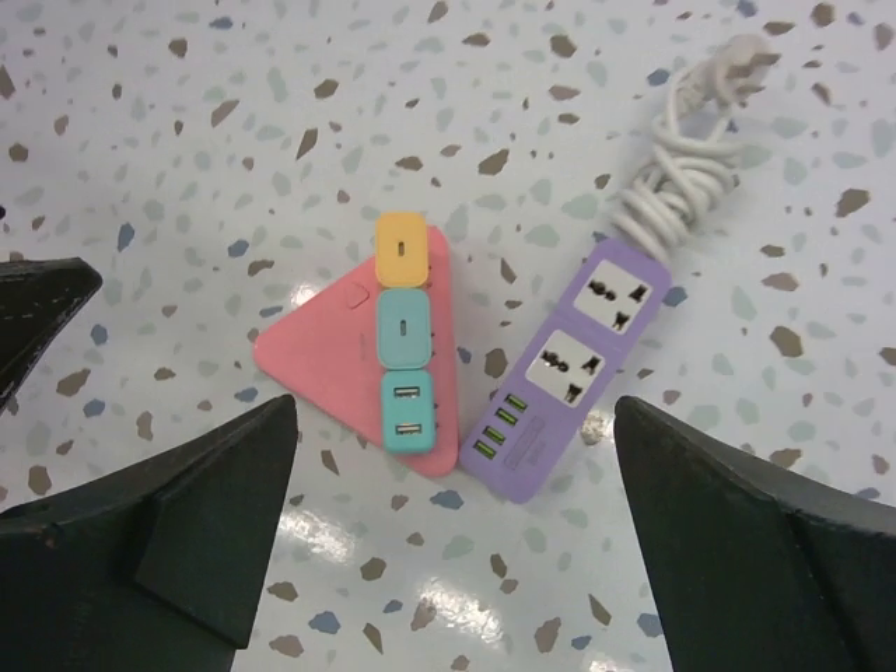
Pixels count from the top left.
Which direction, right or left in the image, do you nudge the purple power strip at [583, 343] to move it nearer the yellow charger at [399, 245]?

Left

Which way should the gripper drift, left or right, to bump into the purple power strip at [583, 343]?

Right

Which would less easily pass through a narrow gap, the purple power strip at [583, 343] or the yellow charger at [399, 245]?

The purple power strip

